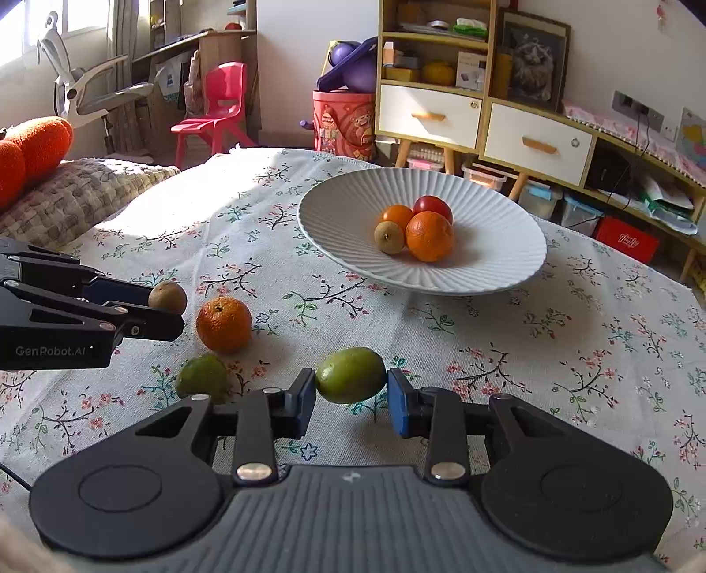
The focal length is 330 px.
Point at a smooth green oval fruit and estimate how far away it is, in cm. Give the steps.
Location: (351, 374)
Edges: (345, 349), (356, 402)
Size in the image = sqrt((356 - 345)**2 + (402 - 349)**2) = 54 px
Real size ~ 2.3 cm
Depth = focal length * real size / size in the image = 330 * 2.3 / 54 = 14.1 cm
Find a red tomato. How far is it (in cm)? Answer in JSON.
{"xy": [425, 203], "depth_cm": 27.4}
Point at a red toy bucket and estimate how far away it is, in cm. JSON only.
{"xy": [344, 116], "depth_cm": 109.4}
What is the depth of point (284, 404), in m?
0.099
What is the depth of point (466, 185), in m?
0.316
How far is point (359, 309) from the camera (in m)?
0.225
